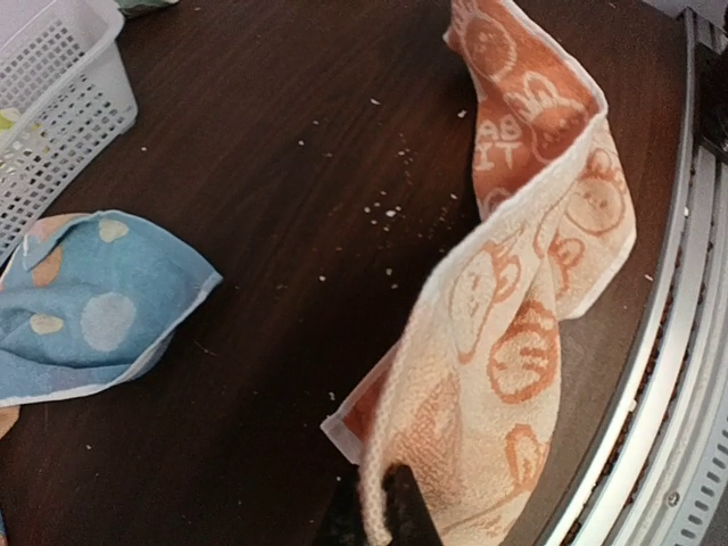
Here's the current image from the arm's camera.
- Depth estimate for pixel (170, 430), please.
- about 214mm
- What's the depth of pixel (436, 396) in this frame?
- about 93mm
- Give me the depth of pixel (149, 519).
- about 196mm
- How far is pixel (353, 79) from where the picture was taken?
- about 287mm
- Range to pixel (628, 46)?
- about 294mm
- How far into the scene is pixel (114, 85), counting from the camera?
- about 236mm
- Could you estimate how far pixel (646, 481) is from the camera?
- about 182mm
